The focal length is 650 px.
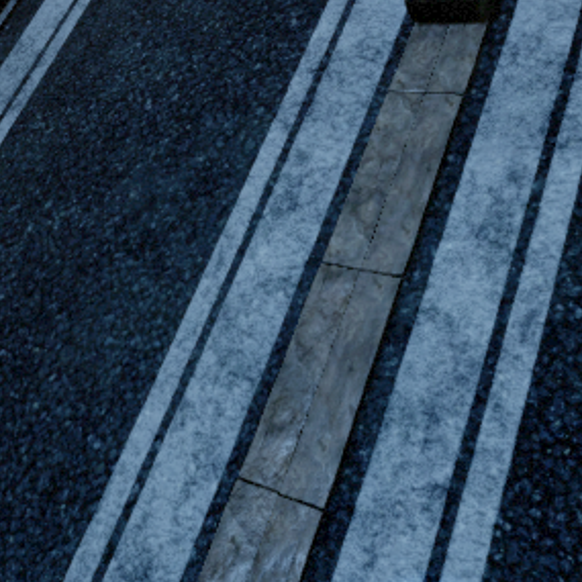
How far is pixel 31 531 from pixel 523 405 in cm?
295

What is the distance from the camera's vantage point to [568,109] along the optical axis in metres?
3.45

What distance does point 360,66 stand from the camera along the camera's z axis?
4432 millimetres

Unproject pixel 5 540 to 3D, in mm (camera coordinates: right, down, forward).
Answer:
(-1577, 1407, 4399)

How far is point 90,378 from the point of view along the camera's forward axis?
15.0 ft

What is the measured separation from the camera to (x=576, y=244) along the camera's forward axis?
3144 mm

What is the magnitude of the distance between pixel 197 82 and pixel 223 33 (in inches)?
19.3

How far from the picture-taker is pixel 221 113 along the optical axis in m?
4.96

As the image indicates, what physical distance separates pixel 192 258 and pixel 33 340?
1290 mm

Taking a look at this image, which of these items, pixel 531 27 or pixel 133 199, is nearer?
pixel 531 27

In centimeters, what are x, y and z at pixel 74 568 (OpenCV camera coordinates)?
(-111, 148, 405)

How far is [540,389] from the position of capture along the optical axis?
9.85ft

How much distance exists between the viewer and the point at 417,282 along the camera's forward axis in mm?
3594

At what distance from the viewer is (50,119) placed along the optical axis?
6036 mm

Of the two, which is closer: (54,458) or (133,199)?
(54,458)

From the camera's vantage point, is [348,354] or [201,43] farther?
[201,43]

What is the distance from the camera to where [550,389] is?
2974 millimetres

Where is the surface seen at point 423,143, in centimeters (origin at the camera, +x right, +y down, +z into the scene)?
(82, -91, 386)

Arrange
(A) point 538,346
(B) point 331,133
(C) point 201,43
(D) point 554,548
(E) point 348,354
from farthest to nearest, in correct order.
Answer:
(C) point 201,43, (B) point 331,133, (E) point 348,354, (A) point 538,346, (D) point 554,548

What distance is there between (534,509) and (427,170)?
76.7 inches

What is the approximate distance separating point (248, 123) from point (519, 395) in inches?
110

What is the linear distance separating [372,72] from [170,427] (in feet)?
8.52

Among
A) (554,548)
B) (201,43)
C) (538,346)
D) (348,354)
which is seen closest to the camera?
(554,548)
